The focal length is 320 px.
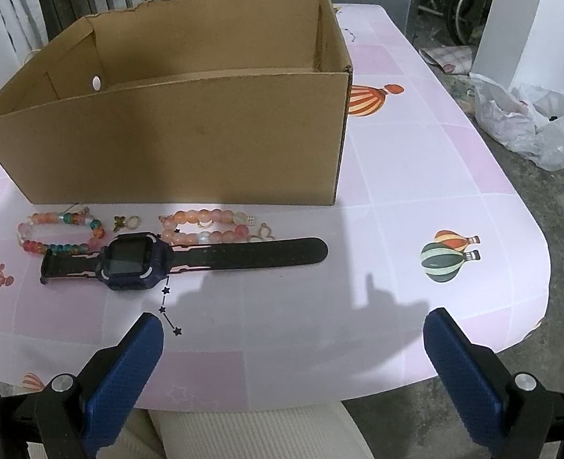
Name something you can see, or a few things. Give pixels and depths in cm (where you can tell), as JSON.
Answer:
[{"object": "plastic bag", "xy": [526, 126], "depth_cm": 86.8}, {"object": "multicoloured bead bracelet", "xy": [60, 231]}, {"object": "peach bead bracelet", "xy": [199, 226]}, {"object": "open cardboard box", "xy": [189, 142], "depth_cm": 18.9}, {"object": "dark smartwatch", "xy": [184, 260], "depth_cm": 21.6}, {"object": "pink tablecloth", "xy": [426, 173], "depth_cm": 25.4}]

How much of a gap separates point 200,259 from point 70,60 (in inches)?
11.59

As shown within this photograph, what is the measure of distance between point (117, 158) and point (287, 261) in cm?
13.9

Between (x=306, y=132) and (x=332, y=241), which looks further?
(x=332, y=241)

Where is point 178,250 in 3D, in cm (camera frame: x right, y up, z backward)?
(-7.3, -1.5, -22.1)

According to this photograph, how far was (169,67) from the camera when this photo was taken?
0.355m

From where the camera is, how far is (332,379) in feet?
0.583

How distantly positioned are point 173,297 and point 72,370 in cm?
9.6

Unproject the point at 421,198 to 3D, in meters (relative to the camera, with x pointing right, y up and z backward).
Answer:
(0.110, 0.024, -0.239)

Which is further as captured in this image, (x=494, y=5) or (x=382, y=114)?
(x=494, y=5)

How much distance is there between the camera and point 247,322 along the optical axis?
7.66 inches

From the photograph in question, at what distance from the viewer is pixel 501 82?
39.07 inches

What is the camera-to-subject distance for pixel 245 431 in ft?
0.562

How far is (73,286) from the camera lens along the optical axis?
0.209 meters

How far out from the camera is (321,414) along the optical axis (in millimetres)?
188

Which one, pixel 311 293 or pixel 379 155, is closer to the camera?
pixel 311 293

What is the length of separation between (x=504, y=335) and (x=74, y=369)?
30.8 cm

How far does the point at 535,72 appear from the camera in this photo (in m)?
0.875
